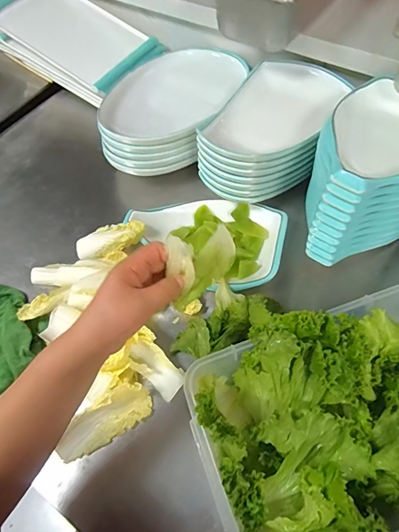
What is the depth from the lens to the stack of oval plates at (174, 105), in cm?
73.3
